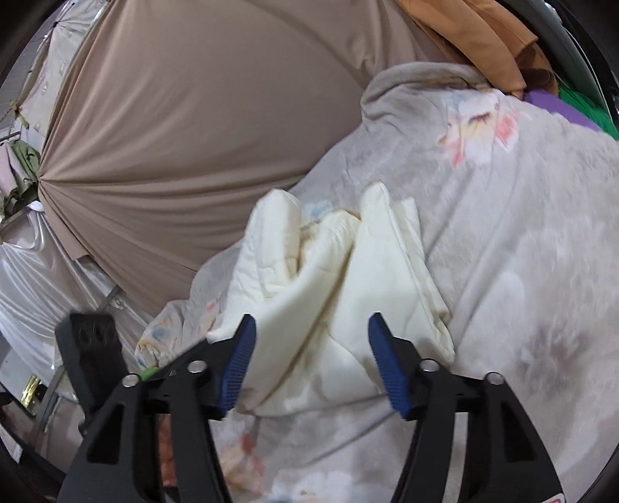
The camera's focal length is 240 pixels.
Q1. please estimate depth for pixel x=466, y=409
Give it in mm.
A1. 61

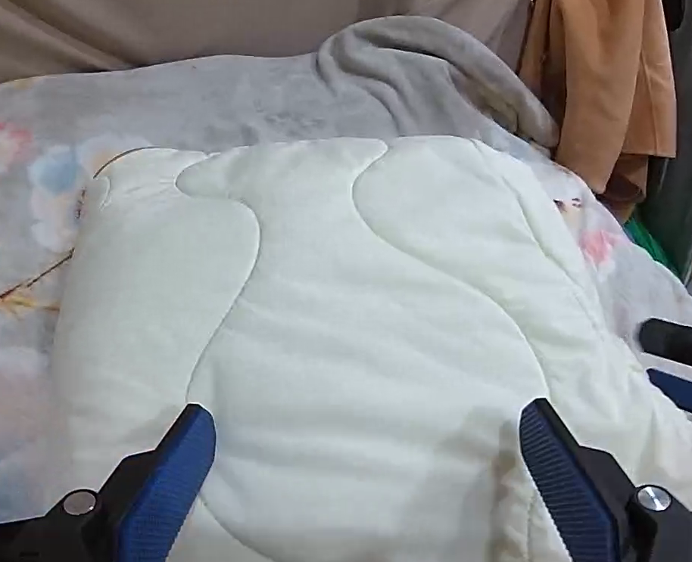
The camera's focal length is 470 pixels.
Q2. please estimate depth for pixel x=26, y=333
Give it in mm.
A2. 261

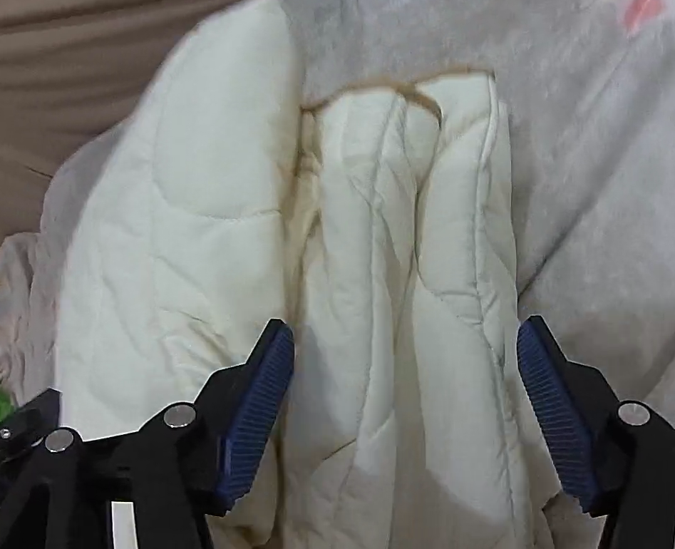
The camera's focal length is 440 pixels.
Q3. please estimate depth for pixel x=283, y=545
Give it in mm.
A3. 104

